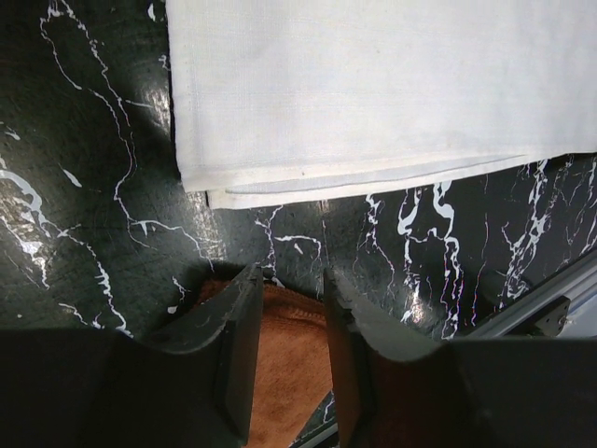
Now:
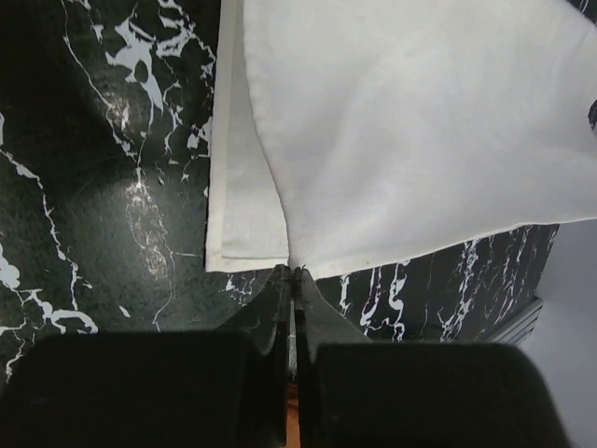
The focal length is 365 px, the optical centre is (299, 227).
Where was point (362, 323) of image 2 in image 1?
[400, 231]
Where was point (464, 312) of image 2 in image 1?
[538, 232]
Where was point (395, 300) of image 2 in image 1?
[441, 203]
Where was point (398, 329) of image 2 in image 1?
[451, 245]
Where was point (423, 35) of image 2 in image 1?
out of view
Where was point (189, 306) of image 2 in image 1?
[160, 181]
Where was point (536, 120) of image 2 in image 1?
out of view
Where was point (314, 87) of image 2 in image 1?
out of view
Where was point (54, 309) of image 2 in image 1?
out of view
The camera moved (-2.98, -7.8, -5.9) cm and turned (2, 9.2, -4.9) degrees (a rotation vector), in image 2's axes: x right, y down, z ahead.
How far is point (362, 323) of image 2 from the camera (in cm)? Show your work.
Match in image 1: (400, 231)
Lens distortion: small
Corrected for the turn = (400, 231) rotated by (-2, -9.2, 4.9) degrees = (338, 249)
Parallax in y = 249 - 323 = -74 px
Pixels from centre = 249 - 227 = 22 px
Depth = (focal length * move down - pixels from centre * move ahead) / parallax = (365 * (-7.8) - 22 * (-5.9)) / (-74) = (-2847 - (-129.8)) / (-74) = -2717.2 / (-74) = 36.7 cm
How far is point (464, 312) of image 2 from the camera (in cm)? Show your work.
Match in image 1: (538, 232)
Lens distortion: small
Corrected for the turn = (538, 232) rotated by (-2, -9.2, 4.9) degrees = (460, 260)
Parallax in y = 260 - 312 = -52 px
Pixels from centre = 260 - 227 = 33 px
Depth = (focal length * move down - pixels from centre * move ahead) / parallax = (365 * (-7.8) - 33 * (-5.9)) / (-52) = (-2847 - (-194.7)) / (-52) = -2652.3 / (-52) = 51.0 cm
